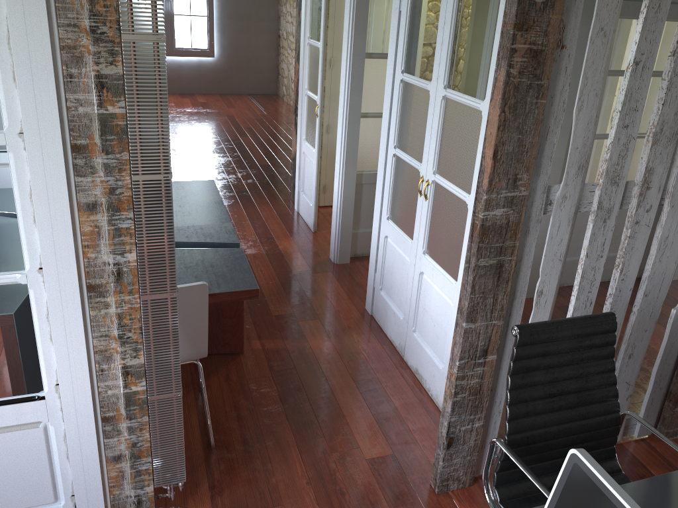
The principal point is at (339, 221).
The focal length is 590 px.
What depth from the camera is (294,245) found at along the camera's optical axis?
4.94 meters

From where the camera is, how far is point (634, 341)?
2.68 m

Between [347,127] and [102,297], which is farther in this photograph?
[347,127]

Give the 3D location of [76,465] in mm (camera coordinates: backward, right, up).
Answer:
(-2055, -920, -859)

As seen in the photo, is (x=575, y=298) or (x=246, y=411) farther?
(x=246, y=411)

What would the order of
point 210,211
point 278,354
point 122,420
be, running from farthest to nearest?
point 210,211 > point 278,354 > point 122,420

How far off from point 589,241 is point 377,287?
1.69m

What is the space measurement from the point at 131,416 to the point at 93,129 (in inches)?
40.0

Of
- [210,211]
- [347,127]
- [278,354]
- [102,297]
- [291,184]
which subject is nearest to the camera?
[102,297]

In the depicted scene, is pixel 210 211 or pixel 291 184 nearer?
pixel 210 211

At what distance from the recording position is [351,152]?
432 cm

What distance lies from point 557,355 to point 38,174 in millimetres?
1757

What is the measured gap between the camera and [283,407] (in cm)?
304

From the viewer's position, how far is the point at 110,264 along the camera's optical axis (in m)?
1.81

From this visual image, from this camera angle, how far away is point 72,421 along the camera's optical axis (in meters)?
1.99

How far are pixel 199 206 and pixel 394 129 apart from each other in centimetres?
137

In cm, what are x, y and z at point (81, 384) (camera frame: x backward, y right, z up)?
(-194, -86, -54)

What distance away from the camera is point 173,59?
10754 mm

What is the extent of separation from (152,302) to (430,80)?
1.82 m

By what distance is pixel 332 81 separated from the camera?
537cm

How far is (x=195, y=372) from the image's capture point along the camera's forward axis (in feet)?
10.7

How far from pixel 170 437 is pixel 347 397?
4.09ft

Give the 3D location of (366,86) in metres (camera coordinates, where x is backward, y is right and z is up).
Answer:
(-4.29, 0.20, 0.99)
